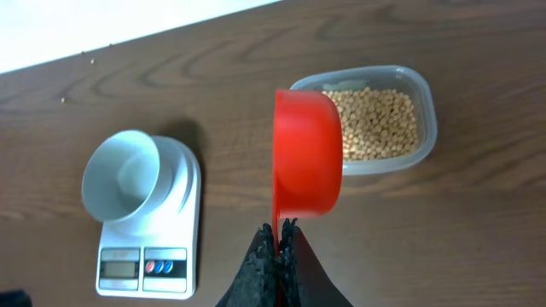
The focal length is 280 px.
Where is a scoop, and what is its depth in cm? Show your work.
Pixel: (308, 143)
Endpoints: (273, 169), (341, 170)
Span in pixels = sqrt((341 - 273)**2 + (170 - 169)**2) = 68 px
Real span ~ 2.4 cm
Depth = focal length * real span / span in pixels = 280 * 2.4 / 68 = 9.9 cm
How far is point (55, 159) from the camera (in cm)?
51.3
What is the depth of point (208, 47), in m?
0.495
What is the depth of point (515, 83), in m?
0.332
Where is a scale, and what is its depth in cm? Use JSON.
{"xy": [147, 259], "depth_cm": 37.3}
